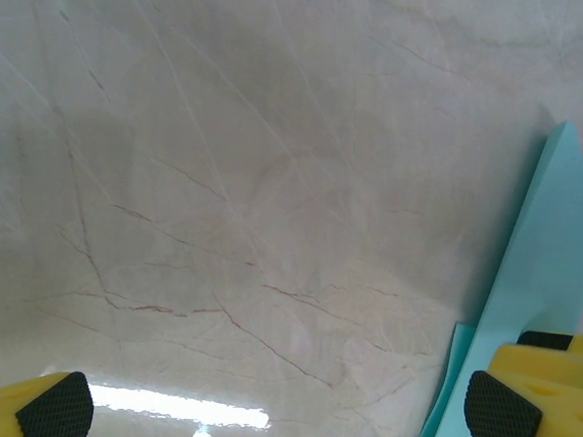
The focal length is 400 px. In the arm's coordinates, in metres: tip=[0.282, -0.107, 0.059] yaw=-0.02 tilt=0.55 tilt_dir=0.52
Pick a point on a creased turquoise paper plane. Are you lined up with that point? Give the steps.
Creased turquoise paper plane: at (539, 290)
Going straight down, the gripper lands at: (215, 329)
Error right in the image: about 0.176 m
Error up in the image: about -0.011 m, after correcting for the viewing angle (in raw pixels, the point is above the landing spot)
Image right, in the arm's axes = (cos(yaw), sin(yaw)) = (cos(-0.02), sin(-0.02)) = (1.000, -0.020)
Image up, in the arm's axes = (-sin(yaw), cos(yaw)) = (0.020, 1.000)
Move = error right * image right + error up * image up = 0.176 * (1.000, -0.020) + (-0.011) * (0.020, 1.000) = (0.176, -0.015) m
New position = tip + move = (0.282, -0.107) + (0.176, -0.015) = (0.458, -0.122) m
Length of the move = sqrt(0.176^2 + (-0.015)^2) = 0.177 m
Lined up (within 0.02 m)? 0.177 >= 0.02, so no
